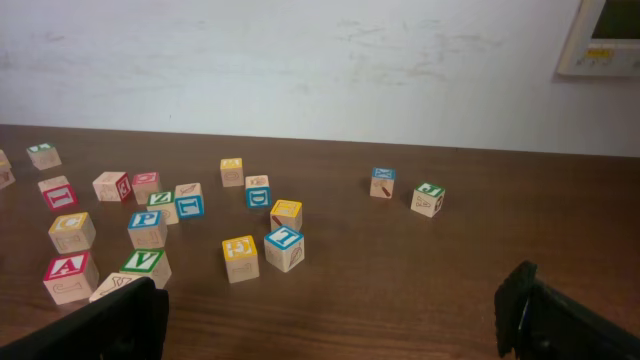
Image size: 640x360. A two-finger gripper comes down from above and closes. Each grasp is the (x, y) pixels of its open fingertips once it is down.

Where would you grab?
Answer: [[363, 186], [399, 189]]

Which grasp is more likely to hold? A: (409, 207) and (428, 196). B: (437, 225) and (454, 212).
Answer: A

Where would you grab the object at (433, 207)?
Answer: [[408, 197], [445, 213]]

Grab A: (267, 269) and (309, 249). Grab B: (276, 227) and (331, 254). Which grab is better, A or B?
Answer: A

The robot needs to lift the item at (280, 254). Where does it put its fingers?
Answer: [[257, 241], [312, 272]]

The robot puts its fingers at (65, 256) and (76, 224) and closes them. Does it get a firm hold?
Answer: Yes

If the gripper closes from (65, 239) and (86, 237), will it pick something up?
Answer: No

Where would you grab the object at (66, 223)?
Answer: [[49, 242], [102, 234]]

